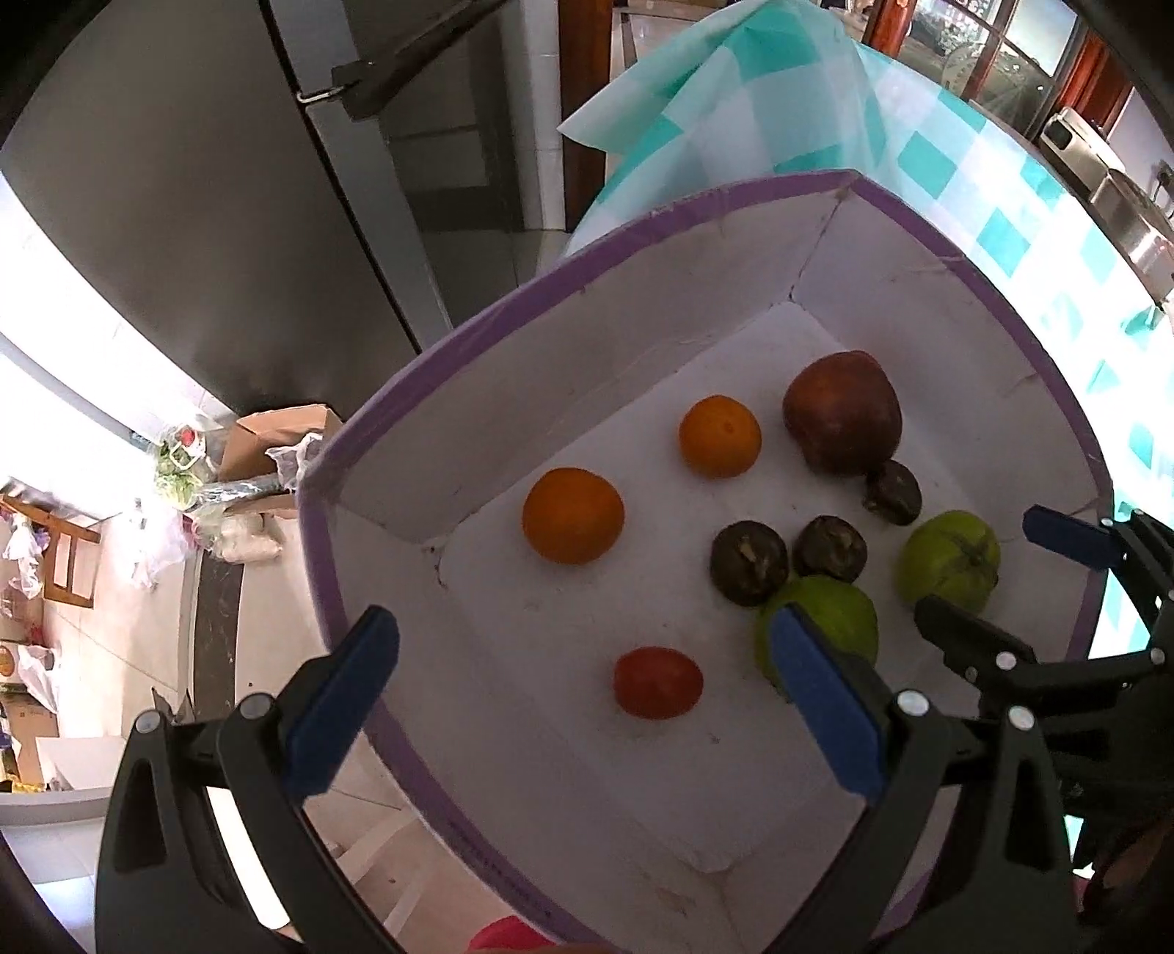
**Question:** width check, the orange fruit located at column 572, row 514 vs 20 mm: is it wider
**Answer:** yep

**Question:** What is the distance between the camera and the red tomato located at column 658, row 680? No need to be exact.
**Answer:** 18 cm

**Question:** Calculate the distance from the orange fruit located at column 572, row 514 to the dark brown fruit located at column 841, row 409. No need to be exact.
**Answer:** 14 cm

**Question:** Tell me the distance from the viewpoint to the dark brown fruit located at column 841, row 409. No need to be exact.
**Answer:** 19 cm

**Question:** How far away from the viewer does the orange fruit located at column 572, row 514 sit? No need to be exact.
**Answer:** 18 cm

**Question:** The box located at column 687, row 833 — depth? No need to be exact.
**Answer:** 17 cm

